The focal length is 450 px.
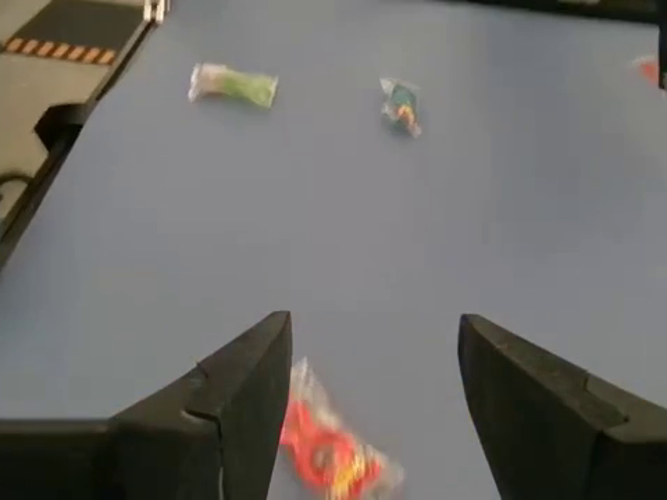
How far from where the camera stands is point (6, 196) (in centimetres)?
29.2

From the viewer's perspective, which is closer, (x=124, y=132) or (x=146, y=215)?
(x=146, y=215)

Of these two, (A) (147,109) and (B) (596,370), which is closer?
(B) (596,370)

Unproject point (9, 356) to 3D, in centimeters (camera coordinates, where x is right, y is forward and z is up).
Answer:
(-16.2, 22.5, -5.3)

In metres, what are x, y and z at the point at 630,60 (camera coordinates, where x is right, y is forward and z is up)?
(0.291, 0.436, 0.186)

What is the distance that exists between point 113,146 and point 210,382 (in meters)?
0.299

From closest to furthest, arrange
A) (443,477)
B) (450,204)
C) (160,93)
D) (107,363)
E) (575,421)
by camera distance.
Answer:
(575,421)
(443,477)
(107,363)
(450,204)
(160,93)

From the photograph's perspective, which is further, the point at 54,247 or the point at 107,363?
the point at 54,247

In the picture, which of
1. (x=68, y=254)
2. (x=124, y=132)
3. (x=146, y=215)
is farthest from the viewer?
(x=124, y=132)

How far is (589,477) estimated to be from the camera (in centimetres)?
6.0

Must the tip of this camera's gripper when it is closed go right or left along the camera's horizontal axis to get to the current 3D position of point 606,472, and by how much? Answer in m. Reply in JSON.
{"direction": "right", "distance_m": 0.023}

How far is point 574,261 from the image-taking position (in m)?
0.283

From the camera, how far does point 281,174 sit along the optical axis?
312 millimetres

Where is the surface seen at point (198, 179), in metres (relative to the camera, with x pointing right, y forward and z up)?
(-0.091, 0.305, 0.047)

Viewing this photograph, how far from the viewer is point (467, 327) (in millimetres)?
102

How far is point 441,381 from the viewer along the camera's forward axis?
231 millimetres

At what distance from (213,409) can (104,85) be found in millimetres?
377

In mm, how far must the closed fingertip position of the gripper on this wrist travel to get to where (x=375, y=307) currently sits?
146

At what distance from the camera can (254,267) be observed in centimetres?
26.5

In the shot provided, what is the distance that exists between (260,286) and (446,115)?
0.703ft

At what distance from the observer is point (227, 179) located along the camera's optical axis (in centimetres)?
30.6

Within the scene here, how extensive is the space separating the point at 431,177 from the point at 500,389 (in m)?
0.252

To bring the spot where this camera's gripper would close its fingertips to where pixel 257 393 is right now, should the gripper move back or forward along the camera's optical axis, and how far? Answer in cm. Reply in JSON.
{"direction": "back", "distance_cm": 3.5}

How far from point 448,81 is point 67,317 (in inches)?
13.42

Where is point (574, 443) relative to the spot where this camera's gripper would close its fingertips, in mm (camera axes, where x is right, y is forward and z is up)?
(22, -46, -8)

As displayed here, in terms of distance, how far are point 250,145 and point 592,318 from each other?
0.251 metres

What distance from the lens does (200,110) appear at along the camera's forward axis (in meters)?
0.348
